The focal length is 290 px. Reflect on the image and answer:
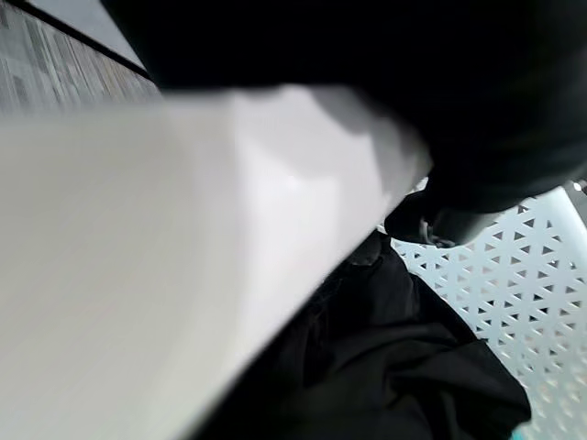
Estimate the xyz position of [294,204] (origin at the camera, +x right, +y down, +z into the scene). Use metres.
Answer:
(-0.001, -0.007, 0.064)

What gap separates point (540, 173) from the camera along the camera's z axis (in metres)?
0.068

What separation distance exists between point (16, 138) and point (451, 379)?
186 mm

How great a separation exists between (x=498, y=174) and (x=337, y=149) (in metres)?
0.041

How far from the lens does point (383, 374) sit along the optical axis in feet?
0.424

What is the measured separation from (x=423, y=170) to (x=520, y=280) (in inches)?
7.65

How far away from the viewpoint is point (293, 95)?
0.208 feet

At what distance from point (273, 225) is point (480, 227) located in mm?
69

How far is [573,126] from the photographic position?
0.057 meters

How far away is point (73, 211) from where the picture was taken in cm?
3.2

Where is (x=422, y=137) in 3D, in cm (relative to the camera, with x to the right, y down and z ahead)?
(3.2, -2.6, 7.5)

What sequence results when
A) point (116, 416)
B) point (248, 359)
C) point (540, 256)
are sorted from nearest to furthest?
point (116, 416) → point (248, 359) → point (540, 256)

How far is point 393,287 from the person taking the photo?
149 millimetres

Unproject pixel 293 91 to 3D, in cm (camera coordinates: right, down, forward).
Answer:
(-0.1, -3.2, 6.4)

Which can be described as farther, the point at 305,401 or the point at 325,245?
the point at 305,401

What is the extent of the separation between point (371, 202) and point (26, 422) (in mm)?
72

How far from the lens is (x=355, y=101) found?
0.221 ft

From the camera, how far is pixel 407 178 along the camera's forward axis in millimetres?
80

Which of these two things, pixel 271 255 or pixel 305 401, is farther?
pixel 305 401

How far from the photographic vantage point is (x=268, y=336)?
0.068 m

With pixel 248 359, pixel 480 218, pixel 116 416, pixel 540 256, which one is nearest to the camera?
pixel 116 416

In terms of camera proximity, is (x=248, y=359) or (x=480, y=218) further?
(x=480, y=218)
